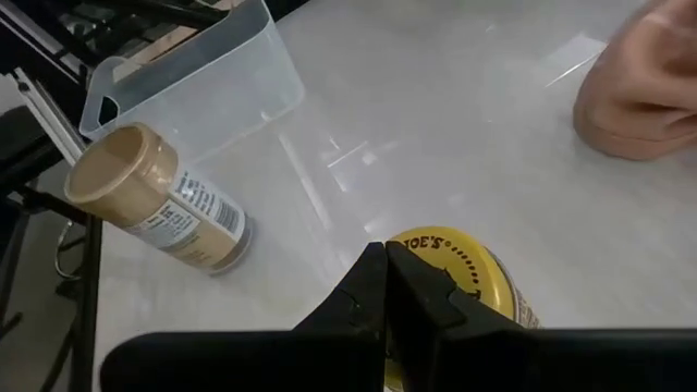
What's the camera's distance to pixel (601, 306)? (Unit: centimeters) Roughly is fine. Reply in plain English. From the viewpoint of this photo, pixel (601, 306) is 16 cm away.
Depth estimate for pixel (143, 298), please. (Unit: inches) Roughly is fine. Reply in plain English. From where the picture was taken, pixel (143, 298) is about 10 in away.
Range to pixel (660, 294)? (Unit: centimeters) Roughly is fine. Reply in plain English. Measured from the camera, pixel (660, 294) is 16 cm away.
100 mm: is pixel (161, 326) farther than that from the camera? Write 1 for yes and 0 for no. 1
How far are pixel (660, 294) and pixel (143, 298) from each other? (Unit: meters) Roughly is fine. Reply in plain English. Pixel (143, 298) lies at a distance from pixel (660, 294) of about 0.30 m.
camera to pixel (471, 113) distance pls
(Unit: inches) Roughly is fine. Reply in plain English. The distance between the lens and pixel (471, 113) is 9 in.
